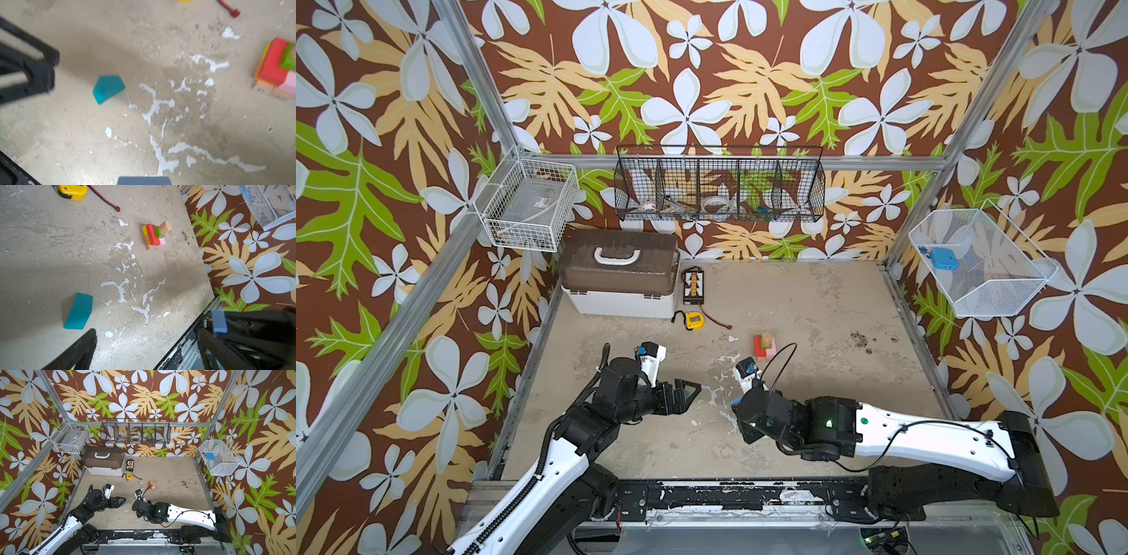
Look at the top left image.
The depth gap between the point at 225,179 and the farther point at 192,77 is 2.4 inches.
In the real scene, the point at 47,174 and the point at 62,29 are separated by 11.1 inches, point to point.
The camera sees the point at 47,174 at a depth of 10.3 inches.
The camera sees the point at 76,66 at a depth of 13.0 inches.
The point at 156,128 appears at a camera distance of 10.6 inches.
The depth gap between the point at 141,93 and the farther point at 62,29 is 2.8 inches.
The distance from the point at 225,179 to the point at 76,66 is 12.6 inches.
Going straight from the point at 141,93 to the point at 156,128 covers 2.5 inches.
